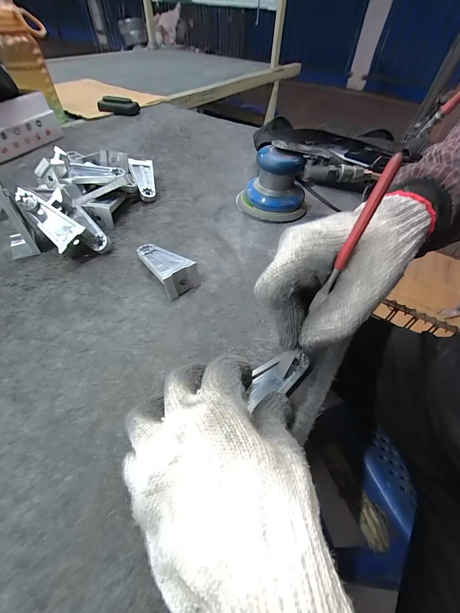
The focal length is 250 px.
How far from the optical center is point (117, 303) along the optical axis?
0.29 metres

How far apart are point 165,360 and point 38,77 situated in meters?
0.82

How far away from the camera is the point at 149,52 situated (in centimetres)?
141.4

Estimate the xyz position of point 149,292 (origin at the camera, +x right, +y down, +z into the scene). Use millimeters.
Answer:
(-96, -17, 301)

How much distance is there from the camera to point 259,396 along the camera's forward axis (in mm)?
220

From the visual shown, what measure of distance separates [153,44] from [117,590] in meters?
2.24

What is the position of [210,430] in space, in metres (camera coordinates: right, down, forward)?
(-0.011, 0.067, 0.136)

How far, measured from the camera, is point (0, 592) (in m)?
0.15

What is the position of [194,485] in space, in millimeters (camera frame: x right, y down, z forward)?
(-17, 89, 125)

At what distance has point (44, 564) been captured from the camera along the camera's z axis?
155 millimetres

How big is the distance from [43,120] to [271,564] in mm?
777

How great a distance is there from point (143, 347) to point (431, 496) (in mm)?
385

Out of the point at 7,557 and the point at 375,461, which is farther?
the point at 375,461

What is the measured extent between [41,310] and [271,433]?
0.27m

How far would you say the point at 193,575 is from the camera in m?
0.11

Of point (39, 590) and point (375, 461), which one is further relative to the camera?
point (375, 461)

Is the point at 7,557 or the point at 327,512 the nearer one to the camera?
the point at 7,557

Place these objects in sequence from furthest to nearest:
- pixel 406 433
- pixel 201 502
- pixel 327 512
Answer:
1. pixel 327 512
2. pixel 406 433
3. pixel 201 502

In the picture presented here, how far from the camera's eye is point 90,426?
0.675 ft

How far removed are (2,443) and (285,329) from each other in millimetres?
236

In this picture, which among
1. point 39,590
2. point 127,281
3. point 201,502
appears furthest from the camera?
point 127,281

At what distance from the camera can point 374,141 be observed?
488 mm

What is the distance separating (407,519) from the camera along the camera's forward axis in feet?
1.23
